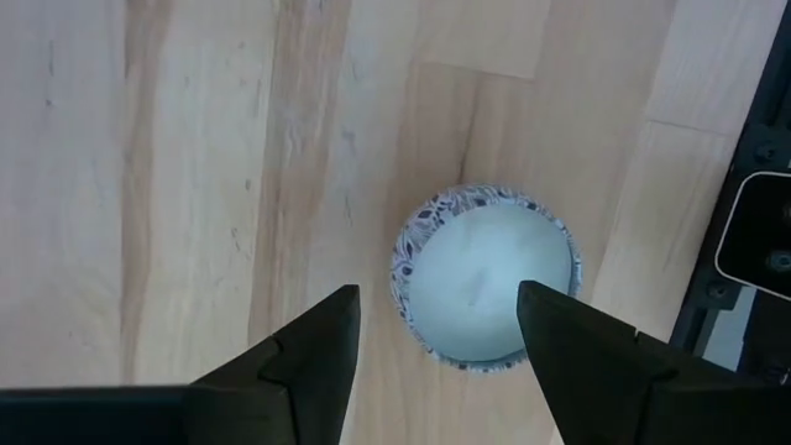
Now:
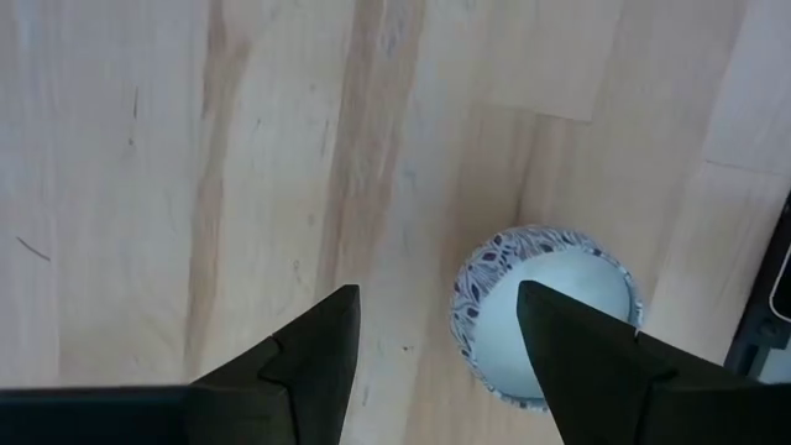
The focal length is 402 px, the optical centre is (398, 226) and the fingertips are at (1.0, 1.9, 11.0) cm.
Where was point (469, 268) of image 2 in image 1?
[406, 227]
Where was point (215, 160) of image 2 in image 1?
[142, 121]
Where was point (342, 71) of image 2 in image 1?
[273, 27]
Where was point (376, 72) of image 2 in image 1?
[308, 27]
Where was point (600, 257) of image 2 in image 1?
[534, 211]
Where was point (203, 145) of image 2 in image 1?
[128, 105]
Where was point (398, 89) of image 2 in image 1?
[332, 46]
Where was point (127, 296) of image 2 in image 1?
[59, 269]
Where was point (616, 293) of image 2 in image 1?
[554, 250]
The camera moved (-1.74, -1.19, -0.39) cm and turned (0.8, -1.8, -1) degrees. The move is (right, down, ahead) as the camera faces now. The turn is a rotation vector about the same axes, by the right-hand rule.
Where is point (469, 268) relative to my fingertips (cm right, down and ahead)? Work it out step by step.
Same point in image 1: (406, 227)
Lens distortion: small
Without the rotation = (406, 227) rotated by (-0.8, 1.8, 1) degrees = (419, 233)
Shift in x = 419 - 469 = -50 px
Pixels from centre = 419 - 398 = 21 px
Depth = (focal length × move right - pixels from centre × move ahead) / shift = (402 × (-1.74) - 21 × (-0.39)) / (-50) = (-699.48 - (-8.19)) / (-50) = -691.29 / (-50) = 13.8 cm
Right of the camera = (x - centre x) × depth / focal length = (469 - 398) × 13.8 / 402 = 2.4 cm
Down from the camera = (y - centre y) × depth / focal length = (268 - 226) × 13.8 / 402 = 1.4 cm
From the fingertips = (right, down, depth) - fingertips = (2.4, 1.4, 13.8) - (1.0, 1.9, 11.0) = (1.4, -0.5, 2.8) cm
If I closed now, would that point be between the fingertips? no
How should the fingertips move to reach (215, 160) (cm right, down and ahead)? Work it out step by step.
Same point in image 1: (142, 121)
Lens distortion: small
Without the rotation = (142, 121) rotated by (-0.8, 1.8, 1) degrees = (162, 125)
Shift in x = 162 - 215 = -53 px
Pixels from centre = 162 - 398 = -236 px
Depth = (focal length × move right - pixels from centre × move ahead) / shift = (402 × (-1.74) - (-236) × (-0.39)) / (-53) = (-699.48 - 92.04) / (-53) = -791.52 / (-53) = 14.9 cm
Right of the camera = (x - centre x) × depth / focal length = (215 - 398) × 14.9 / 402 = -6.8 cm
Down from the camera = (y - centre y) × depth / focal length = (160 - 226) × 14.9 / 402 = -2.4 cm
From the fingertips = (right, down, depth) - fingertips = (-6.8, -2.4, 14.9) - (1.0, 1.9, 11.0) = (-7.8, -4.3, 3.9) cm
If I closed now, would that point be between the fingertips? no
